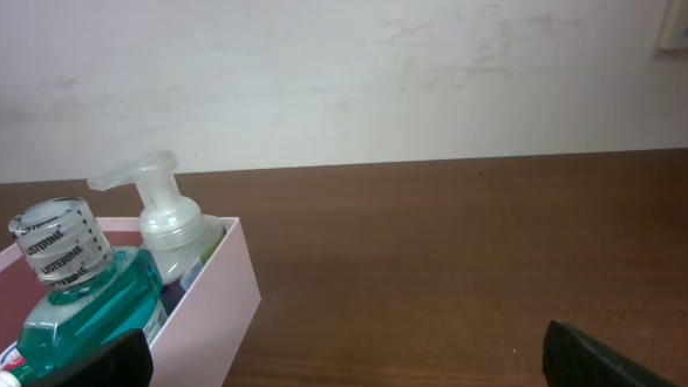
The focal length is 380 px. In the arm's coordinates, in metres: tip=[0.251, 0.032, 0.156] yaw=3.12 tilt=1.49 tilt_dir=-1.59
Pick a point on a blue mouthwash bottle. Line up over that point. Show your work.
Blue mouthwash bottle: pixel (99, 277)
Where the gripper would land: below the picture
Gap right in the picture ≈ -0.118 m
Gap up in the picture ≈ 0.078 m
Picture right, in the arm's axes = (cos(yaw), sin(yaw)) = (cos(3.12), sin(3.12)) = (-1.000, 0.022)
Picture up, in the arm's axes = (-sin(yaw), cos(yaw)) = (-0.022, -1.000)
Move = gap right · picture right + gap up · picture up = -0.118 · (-1.000, 0.022) + 0.078 · (-0.022, -1.000) = (0.116, -0.081) m
Target = tip + move = (0.251, 0.032) + (0.116, -0.081) = (0.367, -0.049) m
Length of the move = √(0.116² + (-0.081)²) = 0.141 m
Lined up before moving (within 0.02 m)? 0.141 ≥ 0.02, so no
